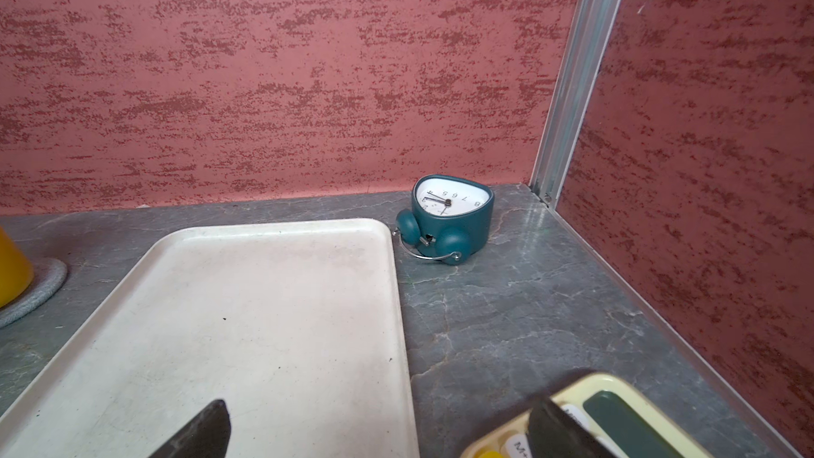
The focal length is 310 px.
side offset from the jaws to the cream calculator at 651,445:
right by 5.9 inches
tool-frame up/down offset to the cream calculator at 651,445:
down by 3.0 inches
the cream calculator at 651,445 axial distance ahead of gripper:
1.4 inches
